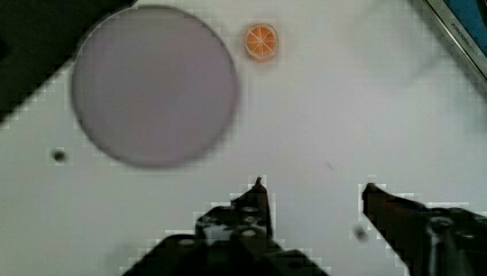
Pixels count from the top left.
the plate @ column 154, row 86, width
24 centimetres
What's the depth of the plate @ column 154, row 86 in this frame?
52 centimetres
